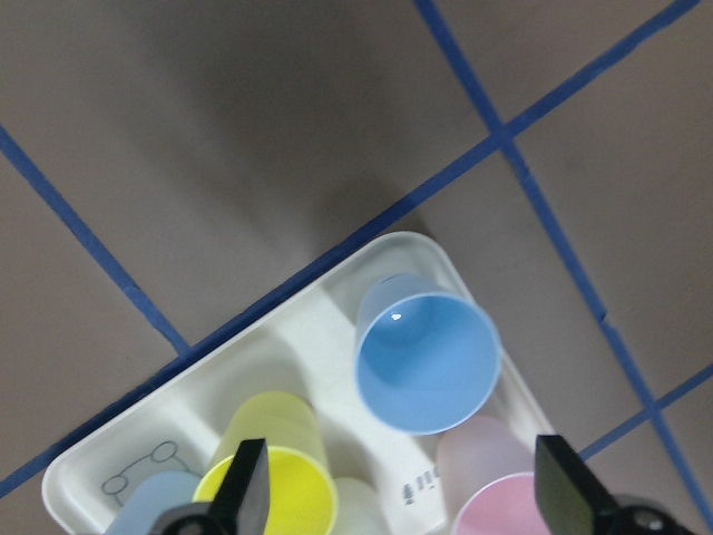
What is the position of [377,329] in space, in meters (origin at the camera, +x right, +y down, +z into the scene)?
(0.011, 0.038, 0.331)

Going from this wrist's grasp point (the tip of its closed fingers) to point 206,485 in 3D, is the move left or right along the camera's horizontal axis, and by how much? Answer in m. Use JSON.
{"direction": "left", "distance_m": 0.088}

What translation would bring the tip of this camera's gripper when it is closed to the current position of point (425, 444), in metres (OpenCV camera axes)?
(0.033, 0.065, 0.203)

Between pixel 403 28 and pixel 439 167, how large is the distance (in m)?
0.084

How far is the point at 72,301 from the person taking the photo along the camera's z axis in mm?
315

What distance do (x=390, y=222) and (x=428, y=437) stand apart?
0.154 m

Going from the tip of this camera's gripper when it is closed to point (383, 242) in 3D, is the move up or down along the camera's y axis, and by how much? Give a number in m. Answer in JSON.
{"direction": "up", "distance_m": 0.074}

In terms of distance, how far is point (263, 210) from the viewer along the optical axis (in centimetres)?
31.6

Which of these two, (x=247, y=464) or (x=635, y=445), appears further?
(x=635, y=445)

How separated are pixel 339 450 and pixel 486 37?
28.2 centimetres

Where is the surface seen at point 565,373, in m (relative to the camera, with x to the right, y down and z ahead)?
(0.148, 0.075, 0.373)

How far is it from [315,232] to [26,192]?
168 mm

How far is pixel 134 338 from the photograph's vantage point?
325mm

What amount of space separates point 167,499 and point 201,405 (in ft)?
0.192

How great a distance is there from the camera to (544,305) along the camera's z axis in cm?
35.7

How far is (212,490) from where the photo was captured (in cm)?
25.4

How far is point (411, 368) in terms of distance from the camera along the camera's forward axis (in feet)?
1.030

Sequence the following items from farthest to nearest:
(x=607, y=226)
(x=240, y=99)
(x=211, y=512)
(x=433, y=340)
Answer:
(x=607, y=226)
(x=433, y=340)
(x=240, y=99)
(x=211, y=512)

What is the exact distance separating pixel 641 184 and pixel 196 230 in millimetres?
290

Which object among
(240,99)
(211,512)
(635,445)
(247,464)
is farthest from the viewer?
(635,445)

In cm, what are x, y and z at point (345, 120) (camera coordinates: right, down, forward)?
(-0.8, -8.9, 31.0)

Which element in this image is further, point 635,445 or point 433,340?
point 635,445

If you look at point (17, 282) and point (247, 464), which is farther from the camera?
point (17, 282)

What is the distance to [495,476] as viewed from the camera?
292 millimetres

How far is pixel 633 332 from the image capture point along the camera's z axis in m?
0.372

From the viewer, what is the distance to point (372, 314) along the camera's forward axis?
0.262m

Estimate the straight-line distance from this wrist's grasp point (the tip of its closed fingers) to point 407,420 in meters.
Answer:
0.115
